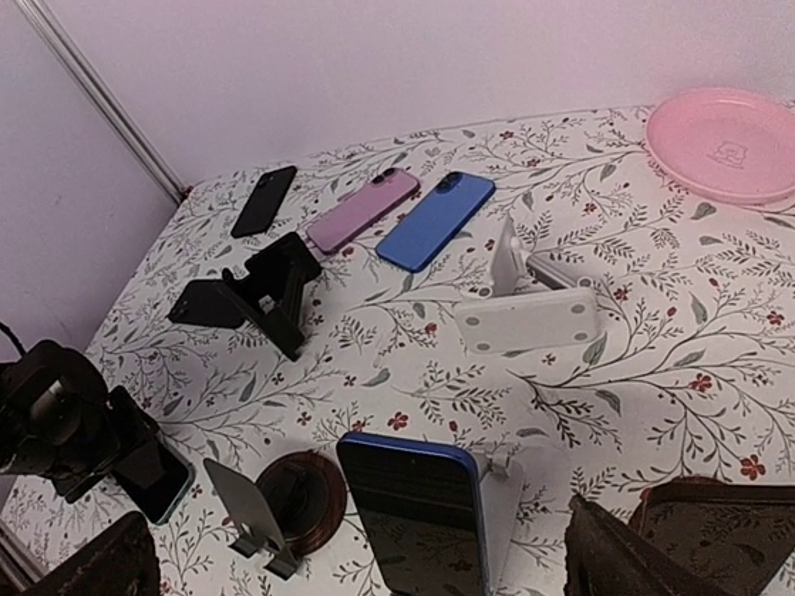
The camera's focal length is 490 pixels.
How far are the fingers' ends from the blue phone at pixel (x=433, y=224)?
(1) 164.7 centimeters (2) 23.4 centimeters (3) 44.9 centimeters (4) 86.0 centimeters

3

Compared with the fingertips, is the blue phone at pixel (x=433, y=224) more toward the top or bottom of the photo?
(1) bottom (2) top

2

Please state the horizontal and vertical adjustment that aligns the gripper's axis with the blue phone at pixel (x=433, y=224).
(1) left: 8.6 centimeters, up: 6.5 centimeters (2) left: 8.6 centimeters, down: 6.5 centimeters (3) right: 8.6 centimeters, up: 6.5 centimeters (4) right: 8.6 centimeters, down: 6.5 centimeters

4

